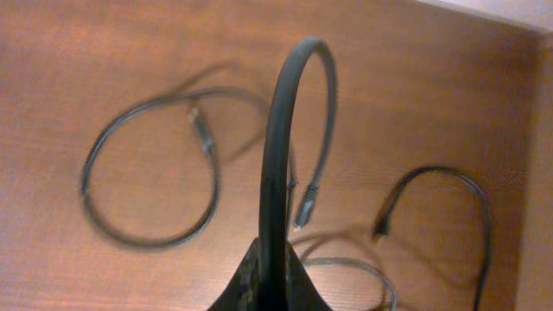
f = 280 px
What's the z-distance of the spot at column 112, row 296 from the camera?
about 29.1 cm
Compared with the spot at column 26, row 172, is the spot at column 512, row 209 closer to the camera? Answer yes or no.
no
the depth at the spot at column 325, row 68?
about 33.9 cm
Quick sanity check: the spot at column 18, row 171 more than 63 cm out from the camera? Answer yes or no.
no
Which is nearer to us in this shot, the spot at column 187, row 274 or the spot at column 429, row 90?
the spot at column 187, row 274
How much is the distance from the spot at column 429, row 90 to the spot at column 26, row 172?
about 47.2 cm
